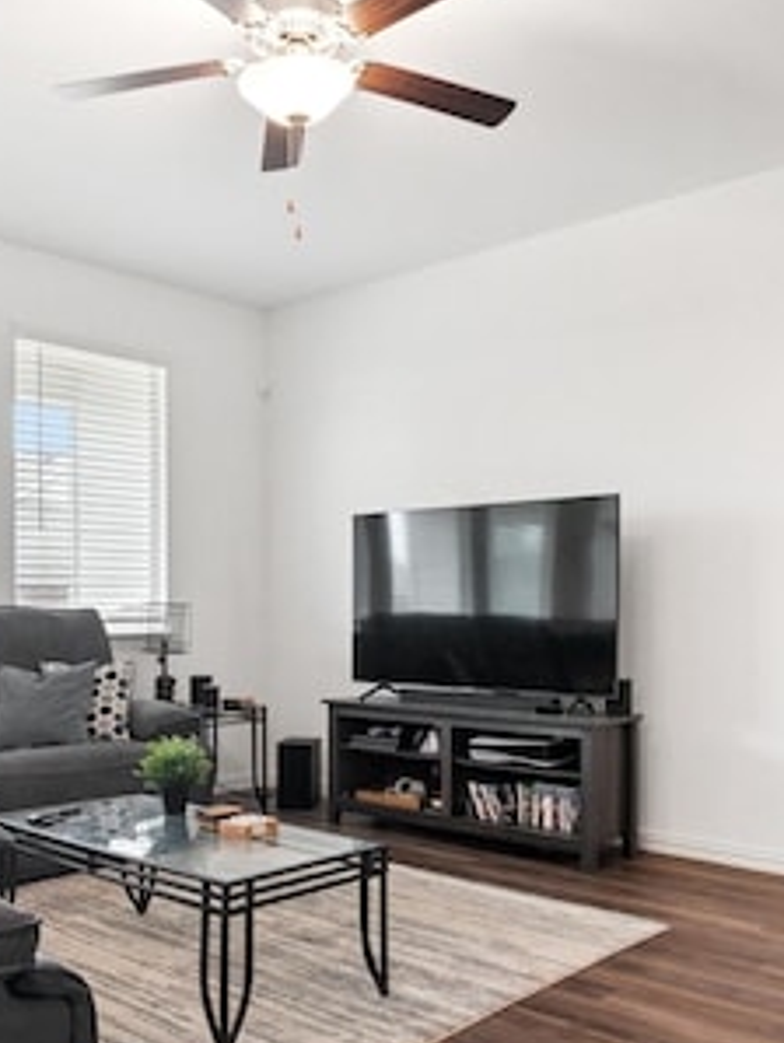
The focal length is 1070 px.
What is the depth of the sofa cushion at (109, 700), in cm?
469.9
